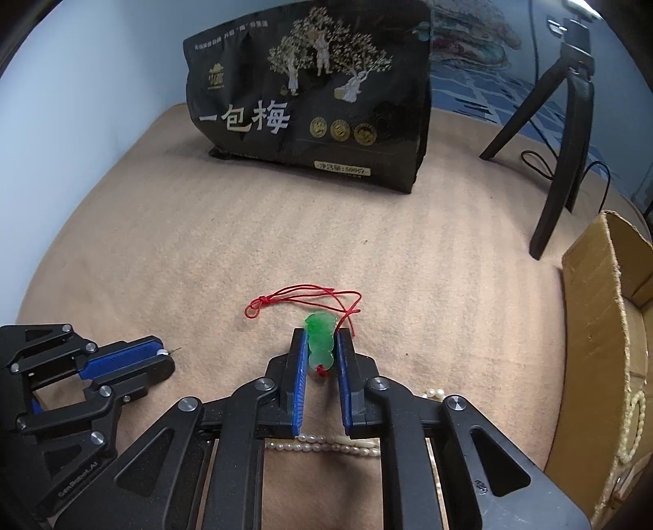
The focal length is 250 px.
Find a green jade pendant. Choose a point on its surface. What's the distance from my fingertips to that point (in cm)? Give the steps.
Where the fingertips would meet: at (323, 339), depth ≈ 12.9 cm
Green jade pendant: at (320, 324), depth ≈ 12.2 cm
Forward = object depth - fingertip depth = 12.2 - 12.9 = -0.7 cm
Right of the fingertips ≈ -0.1 cm
Down from the fingertips ≈ -1.0 cm
Total distance = sqrt(forward^2 + right^2 + down^2) = sqrt((-0.7)^2 + (-0.1)^2 + (-1.0)^2) = 1.2 cm
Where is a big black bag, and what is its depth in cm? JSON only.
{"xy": [325, 85], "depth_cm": 14.4}
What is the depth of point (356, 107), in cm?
14.5
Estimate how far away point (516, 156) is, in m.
0.210
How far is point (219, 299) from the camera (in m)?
0.148
